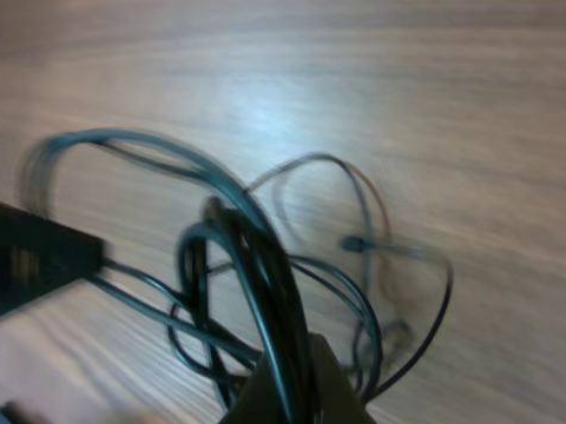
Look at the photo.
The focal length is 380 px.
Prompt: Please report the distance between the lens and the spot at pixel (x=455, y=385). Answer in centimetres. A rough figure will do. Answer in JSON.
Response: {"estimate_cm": 25}

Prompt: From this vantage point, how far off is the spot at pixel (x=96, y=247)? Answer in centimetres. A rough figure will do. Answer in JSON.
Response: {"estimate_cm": 17}

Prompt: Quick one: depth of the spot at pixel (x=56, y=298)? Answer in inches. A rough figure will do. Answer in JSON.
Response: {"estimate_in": 19}

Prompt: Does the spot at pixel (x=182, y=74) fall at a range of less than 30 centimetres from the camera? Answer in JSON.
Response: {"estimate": false}

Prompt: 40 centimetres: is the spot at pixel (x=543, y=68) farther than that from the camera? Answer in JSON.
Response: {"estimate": false}

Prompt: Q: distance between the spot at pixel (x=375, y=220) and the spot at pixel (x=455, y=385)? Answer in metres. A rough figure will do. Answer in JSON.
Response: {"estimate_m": 0.12}

